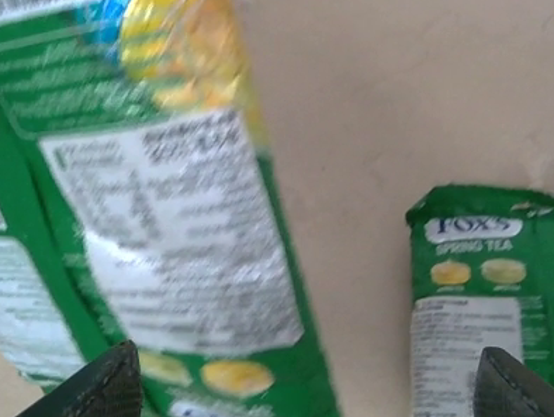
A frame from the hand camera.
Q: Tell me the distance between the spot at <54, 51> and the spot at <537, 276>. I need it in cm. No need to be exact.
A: 21 cm
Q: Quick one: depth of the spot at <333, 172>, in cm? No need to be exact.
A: 33 cm
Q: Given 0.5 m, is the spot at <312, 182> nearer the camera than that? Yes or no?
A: yes
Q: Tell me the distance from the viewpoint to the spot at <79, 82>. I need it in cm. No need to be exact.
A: 11 cm
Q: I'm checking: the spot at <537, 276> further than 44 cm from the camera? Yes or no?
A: no
